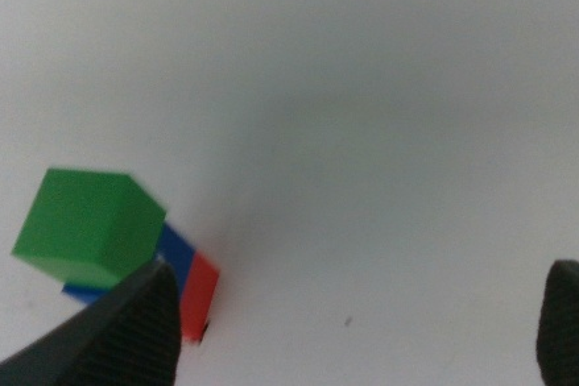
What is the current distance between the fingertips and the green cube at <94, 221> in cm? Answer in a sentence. The gap from the gripper tips to the green cube at <94, 221> is around 21.5cm.
